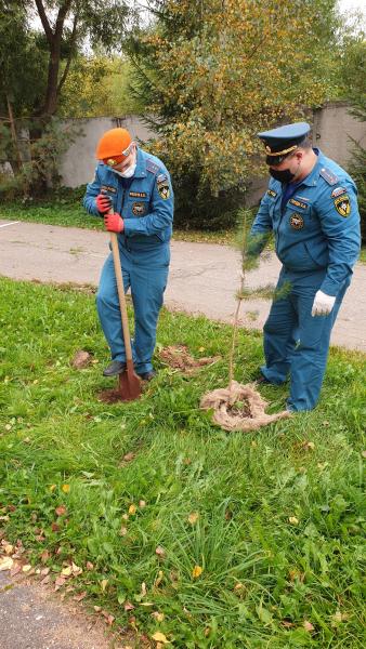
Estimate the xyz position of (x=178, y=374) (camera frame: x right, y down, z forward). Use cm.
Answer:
(-4, 37, 392)

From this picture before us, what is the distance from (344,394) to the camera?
3693 mm

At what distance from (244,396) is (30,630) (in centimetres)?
185

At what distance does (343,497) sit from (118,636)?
1.28 meters

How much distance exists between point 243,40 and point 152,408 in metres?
8.20

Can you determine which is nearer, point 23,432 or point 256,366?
point 23,432

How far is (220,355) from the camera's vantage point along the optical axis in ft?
14.9

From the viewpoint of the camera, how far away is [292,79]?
12258mm

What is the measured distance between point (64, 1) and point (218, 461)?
13627mm

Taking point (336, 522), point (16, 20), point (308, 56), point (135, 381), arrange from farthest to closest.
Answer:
point (16, 20), point (308, 56), point (135, 381), point (336, 522)

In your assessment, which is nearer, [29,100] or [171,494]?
[171,494]

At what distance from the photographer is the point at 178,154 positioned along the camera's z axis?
10000 millimetres

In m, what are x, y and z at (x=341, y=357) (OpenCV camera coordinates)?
(1.35, 0.28, 4.53)

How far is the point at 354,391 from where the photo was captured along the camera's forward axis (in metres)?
3.73

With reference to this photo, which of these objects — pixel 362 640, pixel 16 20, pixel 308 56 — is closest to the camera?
pixel 362 640

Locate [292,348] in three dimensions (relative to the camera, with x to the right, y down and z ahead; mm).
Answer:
(799, 177, 3867)

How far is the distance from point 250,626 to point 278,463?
992mm

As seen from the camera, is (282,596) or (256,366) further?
(256,366)

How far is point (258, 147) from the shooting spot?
10.1 m

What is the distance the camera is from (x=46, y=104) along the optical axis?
48.1 feet

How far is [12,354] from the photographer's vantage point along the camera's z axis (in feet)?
14.7

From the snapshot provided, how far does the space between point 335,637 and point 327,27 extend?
75.0 ft

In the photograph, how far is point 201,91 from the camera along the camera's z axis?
970 cm
